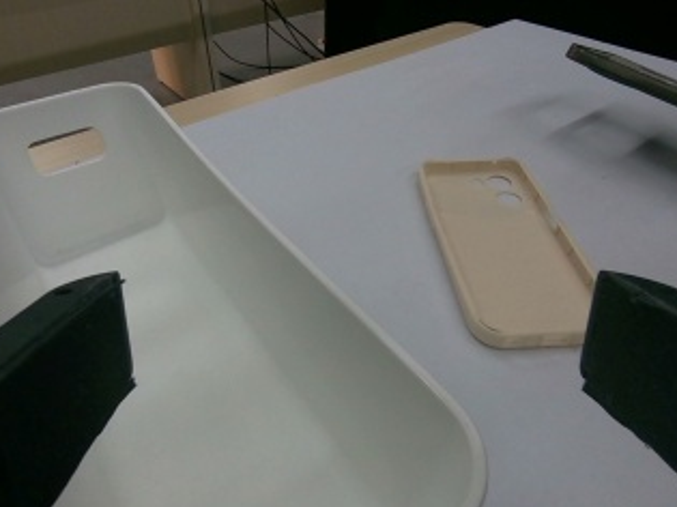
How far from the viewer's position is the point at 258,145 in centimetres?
40.0

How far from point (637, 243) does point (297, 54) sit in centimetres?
205.9

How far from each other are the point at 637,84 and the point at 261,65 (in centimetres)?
204.6

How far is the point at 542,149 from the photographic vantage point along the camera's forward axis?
1.306 ft

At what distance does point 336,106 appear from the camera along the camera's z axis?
1.498ft

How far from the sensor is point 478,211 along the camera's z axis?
32.9 cm

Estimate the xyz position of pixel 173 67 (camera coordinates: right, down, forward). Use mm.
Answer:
(-685, -768, 1890)

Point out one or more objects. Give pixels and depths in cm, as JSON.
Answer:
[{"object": "tray", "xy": [218, 319], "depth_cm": 25.5}]

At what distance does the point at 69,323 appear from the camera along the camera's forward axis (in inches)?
2.69

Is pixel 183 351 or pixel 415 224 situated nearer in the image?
pixel 183 351

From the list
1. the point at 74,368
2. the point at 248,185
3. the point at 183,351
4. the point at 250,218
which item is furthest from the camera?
the point at 248,185

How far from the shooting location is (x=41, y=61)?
1.36 meters

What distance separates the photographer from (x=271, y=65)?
215.3 cm

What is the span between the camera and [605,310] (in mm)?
86

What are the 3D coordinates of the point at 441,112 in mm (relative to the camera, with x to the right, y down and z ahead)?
(97, -134, 447)

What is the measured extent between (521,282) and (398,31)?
139.5cm

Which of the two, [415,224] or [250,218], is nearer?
[250,218]

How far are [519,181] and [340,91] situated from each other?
0.21 metres
